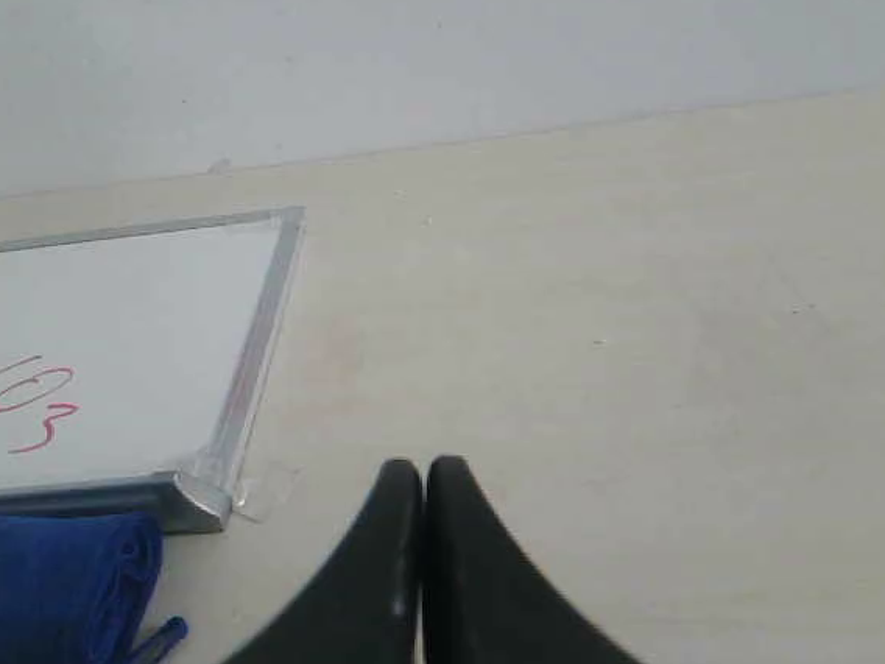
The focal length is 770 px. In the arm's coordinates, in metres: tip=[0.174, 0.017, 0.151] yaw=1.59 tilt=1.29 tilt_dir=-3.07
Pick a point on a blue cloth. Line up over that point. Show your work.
Blue cloth: at (35, 605)
Spot straight below the gripper: below the image
Error right in the image ≈ -0.167 m
Error up in the image ≈ 0.087 m
Image right, in the arm's axes = (cos(yaw), sin(yaw)) = (cos(1.59), sin(1.59)) = (-0.019, 1.000)
Image up, in the arm's axes = (-sin(yaw), cos(yaw)) = (-1.000, -0.019)
Move = error right × image right + error up × image up = -0.167 × (-0.019, 1.000) + 0.087 × (-1.000, -0.019) = (-0.084, -0.169) m
Target = tip + move = (0.174, 0.017) + (-0.084, -0.169) = (0.090, -0.152) m
Length of the move = √((-0.084)² + (-0.169)²) = 0.189 m
Lined up to begin with (within 0.02 m)? 0.189 ≥ 0.02, so no
